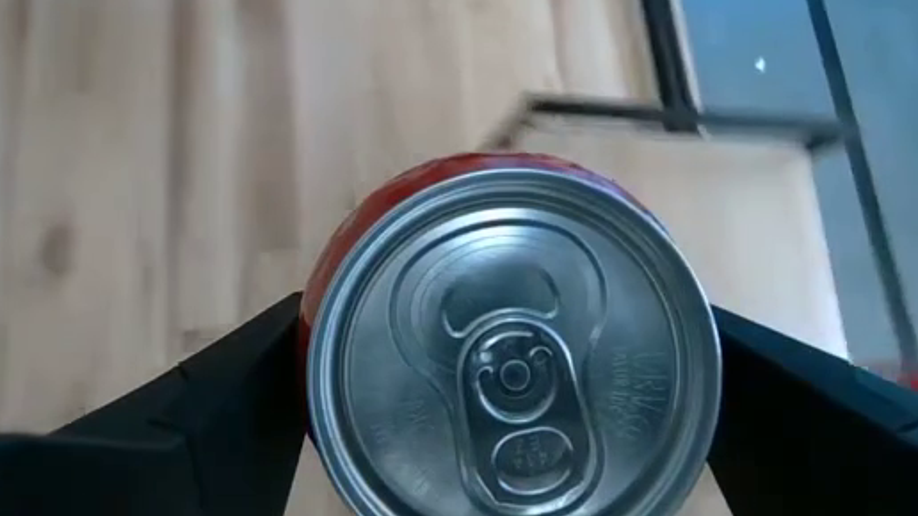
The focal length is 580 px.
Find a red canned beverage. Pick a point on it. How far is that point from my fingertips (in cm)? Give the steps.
Where the fingertips would meet: at (508, 316), depth ≈ 10.9 cm
Red canned beverage: at (515, 358), depth ≈ 8.0 cm
Forward = object depth - fingertip depth = 8.0 - 10.9 = -2.9 cm
Right of the fingertips ≈ -0.2 cm
Down from the fingertips ≈ 0.1 cm
Straight-line distance = sqrt(forward^2 + right^2 + down^2) = sqrt((-2.9)^2 + (-0.2)^2 + 0.1^2) = 2.9 cm
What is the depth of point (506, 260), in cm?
8.1
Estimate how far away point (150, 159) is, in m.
0.40
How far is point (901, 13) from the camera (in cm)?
196.4
